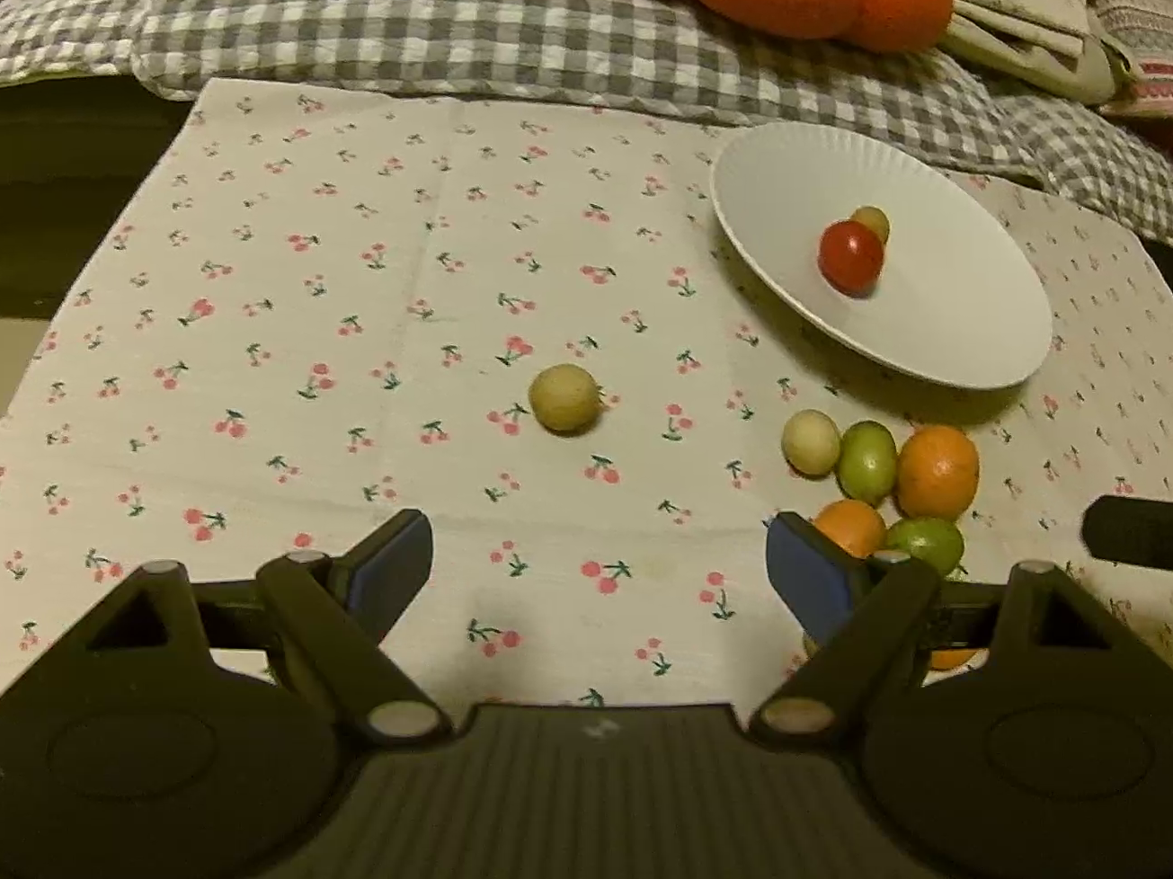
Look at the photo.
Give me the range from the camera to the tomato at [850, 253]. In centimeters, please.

33.4 centimeters.

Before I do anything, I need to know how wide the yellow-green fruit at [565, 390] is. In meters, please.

0.027 meters or so.

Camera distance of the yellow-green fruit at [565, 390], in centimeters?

The depth is 25.9 centimeters.

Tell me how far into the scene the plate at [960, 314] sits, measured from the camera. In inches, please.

I'd say 13.6 inches.

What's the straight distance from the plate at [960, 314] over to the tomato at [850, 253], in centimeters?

Somewhere around 8.1 centimeters.

